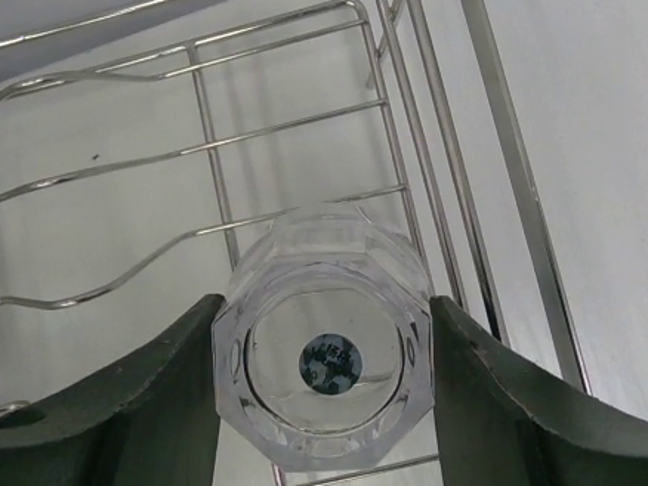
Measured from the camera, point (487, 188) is 0.215 m away.
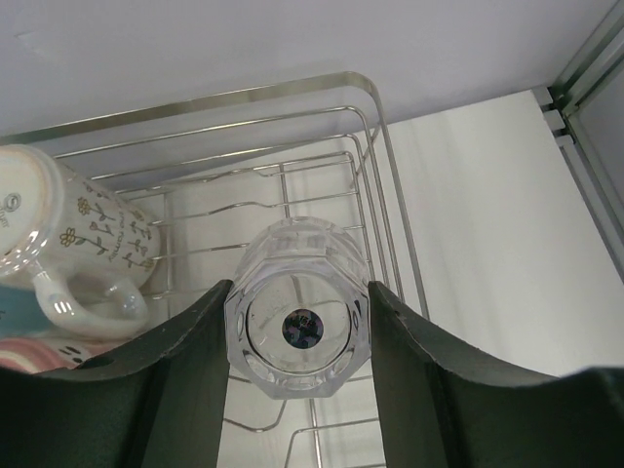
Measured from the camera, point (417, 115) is 0.376 m away.
